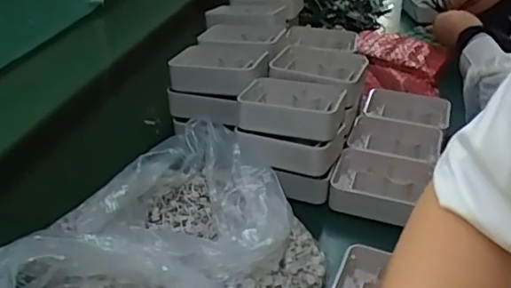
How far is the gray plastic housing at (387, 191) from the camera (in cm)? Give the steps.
Endpoints: (332, 176), (419, 196)
Actual span ≈ 12.0 cm
Apparent span = sqrt((419 - 332)^2 + (196 - 176)^2) = 89 px
Focal length ≈ 540 px
Distance from the camera = focal length * actual span / apparent span = 540 * 12.0 / 89 = 72.8 cm
